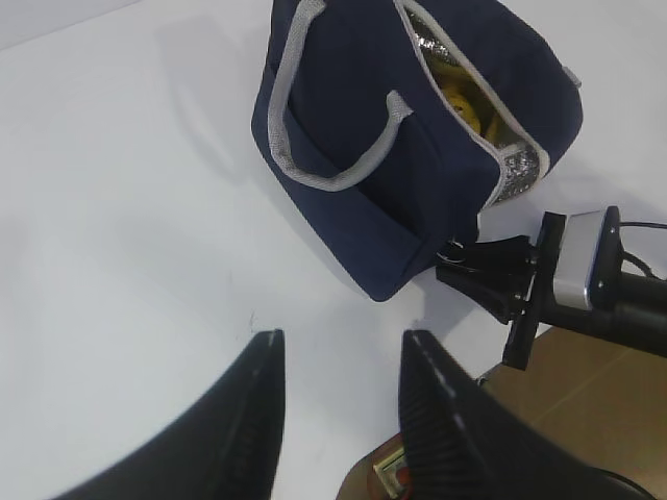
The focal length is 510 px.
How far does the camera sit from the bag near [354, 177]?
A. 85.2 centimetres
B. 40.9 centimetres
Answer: B.
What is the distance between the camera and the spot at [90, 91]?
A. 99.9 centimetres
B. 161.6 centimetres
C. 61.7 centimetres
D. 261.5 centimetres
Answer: C.
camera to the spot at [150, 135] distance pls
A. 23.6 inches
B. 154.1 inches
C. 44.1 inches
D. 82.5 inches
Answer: A.
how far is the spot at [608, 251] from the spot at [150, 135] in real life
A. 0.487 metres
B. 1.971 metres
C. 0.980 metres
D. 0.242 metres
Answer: A.
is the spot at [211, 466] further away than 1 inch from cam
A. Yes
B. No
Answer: A.
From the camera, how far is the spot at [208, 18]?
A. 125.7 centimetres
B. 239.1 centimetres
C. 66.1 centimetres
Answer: C.
